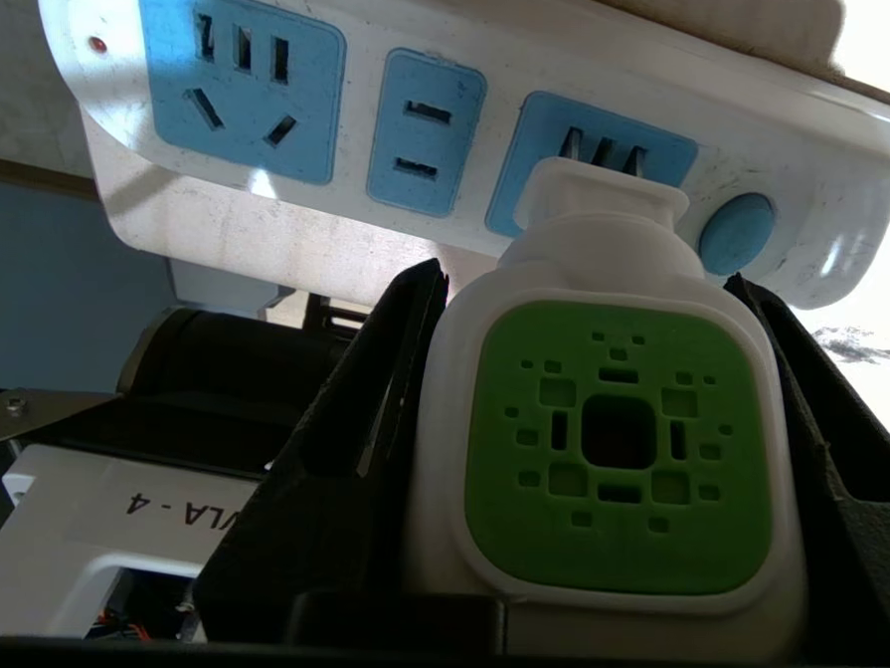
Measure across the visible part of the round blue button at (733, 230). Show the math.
Actual size ~ 1.4 cm
Opposite edges: (717, 211), (755, 256)
Size in pixels = sqrt((755 - 717)**2 + (256 - 211)**2) = 59 px
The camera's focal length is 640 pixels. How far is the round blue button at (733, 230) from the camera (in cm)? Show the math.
Depth = focal length * actual size / size in pixels = 640 * 1.4 / 59 = 15.2 cm
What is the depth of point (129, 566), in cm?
32.7
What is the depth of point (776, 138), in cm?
13.4
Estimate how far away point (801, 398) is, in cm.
9.3
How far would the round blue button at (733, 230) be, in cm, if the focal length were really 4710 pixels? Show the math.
Depth = focal length * actual size / size in pixels = 4710 * 1.4 / 59 = 111.8 cm
